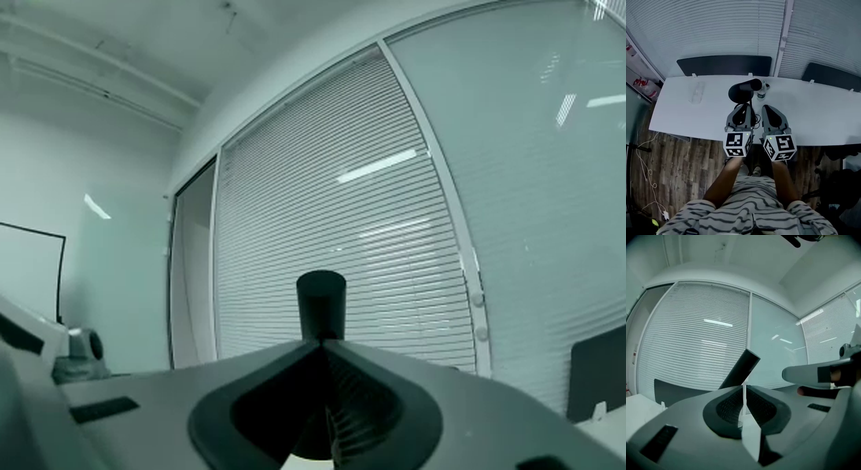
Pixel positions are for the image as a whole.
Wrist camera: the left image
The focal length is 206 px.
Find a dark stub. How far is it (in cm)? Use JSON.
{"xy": [319, 301], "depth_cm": 15.6}
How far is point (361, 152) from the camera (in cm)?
75.9
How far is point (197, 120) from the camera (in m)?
1.823
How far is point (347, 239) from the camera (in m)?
0.737
